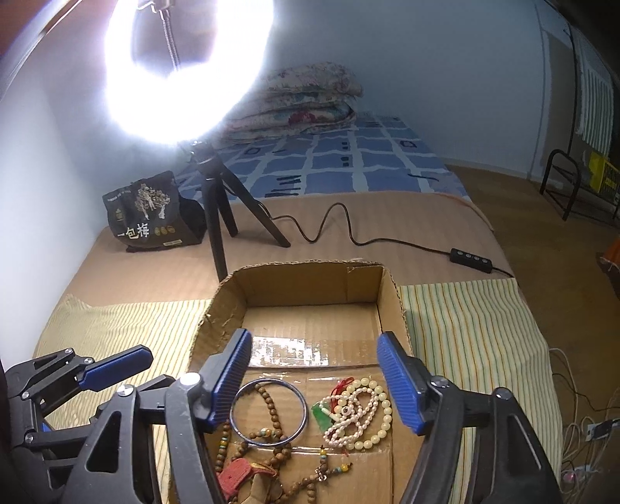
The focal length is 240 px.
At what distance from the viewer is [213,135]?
905 millimetres

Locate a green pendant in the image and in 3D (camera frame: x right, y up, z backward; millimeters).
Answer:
[322, 413], at (9, -127, -184)

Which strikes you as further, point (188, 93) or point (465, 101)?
point (465, 101)

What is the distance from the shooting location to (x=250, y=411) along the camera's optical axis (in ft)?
0.633

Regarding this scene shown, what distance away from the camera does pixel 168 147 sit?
2.543 ft

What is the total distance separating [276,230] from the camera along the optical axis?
0.356 m

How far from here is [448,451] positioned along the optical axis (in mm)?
41

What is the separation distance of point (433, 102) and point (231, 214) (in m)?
1.462

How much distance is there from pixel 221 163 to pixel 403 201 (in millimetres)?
329

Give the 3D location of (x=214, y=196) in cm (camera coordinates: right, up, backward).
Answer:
(-12.3, 9.2, -27.3)

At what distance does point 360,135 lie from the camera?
2.711ft

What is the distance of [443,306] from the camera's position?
0.249 metres

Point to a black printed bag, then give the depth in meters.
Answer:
[147,209], 0.364 meters

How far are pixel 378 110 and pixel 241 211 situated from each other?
1.231 m

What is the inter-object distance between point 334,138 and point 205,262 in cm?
71.0

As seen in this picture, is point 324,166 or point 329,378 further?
point 324,166

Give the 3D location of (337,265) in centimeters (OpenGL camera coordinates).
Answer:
(2.5, 0.4, -23.5)

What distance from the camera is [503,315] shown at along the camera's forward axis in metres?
0.219

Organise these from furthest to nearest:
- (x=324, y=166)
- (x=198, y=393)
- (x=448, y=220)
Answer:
1. (x=324, y=166)
2. (x=448, y=220)
3. (x=198, y=393)

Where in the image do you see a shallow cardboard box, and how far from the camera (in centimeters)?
[391, 295], 20.9 centimeters

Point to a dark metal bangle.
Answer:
[303,411]

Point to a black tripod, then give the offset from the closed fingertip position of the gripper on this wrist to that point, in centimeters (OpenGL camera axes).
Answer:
(213,217), offset (-12.6, 10.3, -15.2)
